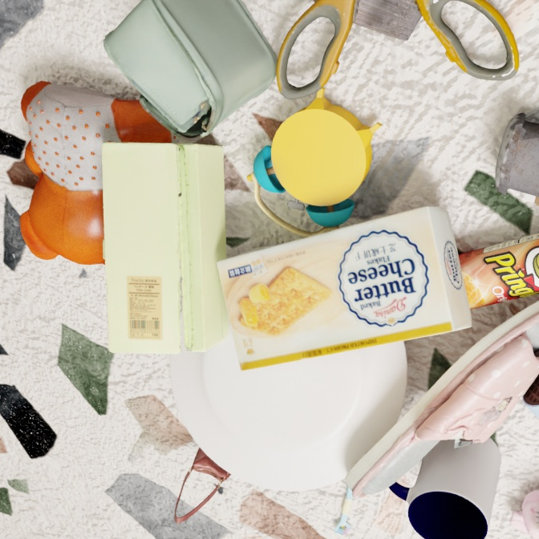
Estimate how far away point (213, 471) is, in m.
0.834
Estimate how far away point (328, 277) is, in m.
0.612
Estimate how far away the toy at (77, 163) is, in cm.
70.4
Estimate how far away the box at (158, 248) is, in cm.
65.7
